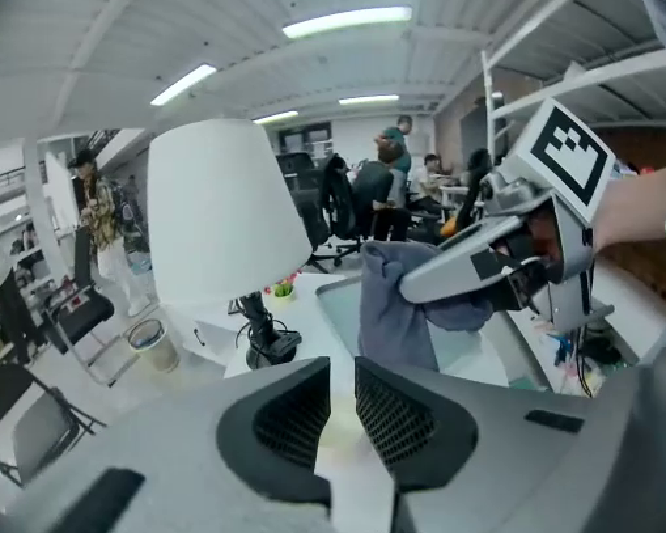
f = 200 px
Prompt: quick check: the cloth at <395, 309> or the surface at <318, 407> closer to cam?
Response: the surface at <318, 407>

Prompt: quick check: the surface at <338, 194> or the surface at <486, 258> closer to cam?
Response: the surface at <486, 258>

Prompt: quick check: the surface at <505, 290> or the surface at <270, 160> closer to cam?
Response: the surface at <505, 290>

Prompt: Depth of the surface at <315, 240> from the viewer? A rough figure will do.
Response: Looks like 1.73 m.

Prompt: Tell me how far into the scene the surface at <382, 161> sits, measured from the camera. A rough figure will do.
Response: Roughly 1.65 m.

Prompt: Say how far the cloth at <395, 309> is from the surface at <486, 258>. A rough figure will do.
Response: The distance is about 0.08 m.

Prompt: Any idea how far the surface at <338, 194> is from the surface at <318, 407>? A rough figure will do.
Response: I get 1.87 m.

